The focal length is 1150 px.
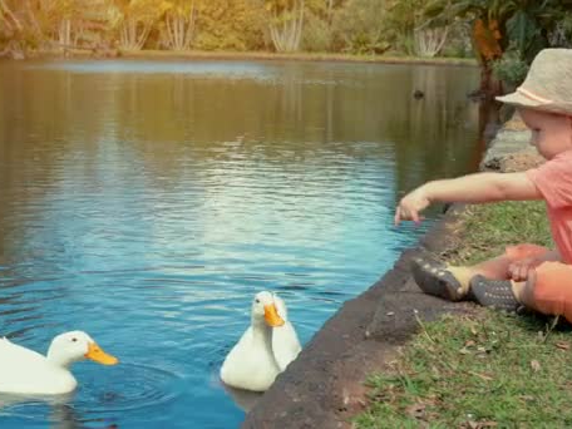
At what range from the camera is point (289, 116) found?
2592cm

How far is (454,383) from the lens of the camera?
14.3 feet

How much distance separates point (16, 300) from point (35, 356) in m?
2.06

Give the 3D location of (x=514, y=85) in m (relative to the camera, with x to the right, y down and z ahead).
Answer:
(5.78, -3.25, 28.83)

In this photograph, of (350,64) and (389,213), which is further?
(350,64)

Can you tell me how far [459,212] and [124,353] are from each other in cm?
302

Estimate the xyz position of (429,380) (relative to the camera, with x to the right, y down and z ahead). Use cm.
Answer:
(55, 64, 437)

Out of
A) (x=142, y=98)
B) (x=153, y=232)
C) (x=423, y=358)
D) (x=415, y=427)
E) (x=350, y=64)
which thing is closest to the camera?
(x=415, y=427)

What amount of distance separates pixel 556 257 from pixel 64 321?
13.4 ft

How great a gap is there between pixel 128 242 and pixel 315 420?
663 cm

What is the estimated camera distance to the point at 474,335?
193 inches

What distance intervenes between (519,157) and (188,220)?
3.45 meters

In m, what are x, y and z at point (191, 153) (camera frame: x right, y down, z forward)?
(-1.47, -0.94, 17.81)

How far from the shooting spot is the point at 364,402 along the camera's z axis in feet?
14.0

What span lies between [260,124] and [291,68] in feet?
119

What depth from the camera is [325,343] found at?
5396mm

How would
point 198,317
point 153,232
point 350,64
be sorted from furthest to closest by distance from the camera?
point 350,64
point 153,232
point 198,317

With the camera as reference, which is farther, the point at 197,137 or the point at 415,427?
the point at 197,137

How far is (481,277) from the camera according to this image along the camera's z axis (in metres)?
5.31

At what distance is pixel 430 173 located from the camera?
53.1 feet

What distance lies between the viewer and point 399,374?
14.7 feet

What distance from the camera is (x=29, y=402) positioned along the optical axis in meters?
6.52

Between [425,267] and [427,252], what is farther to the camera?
[427,252]
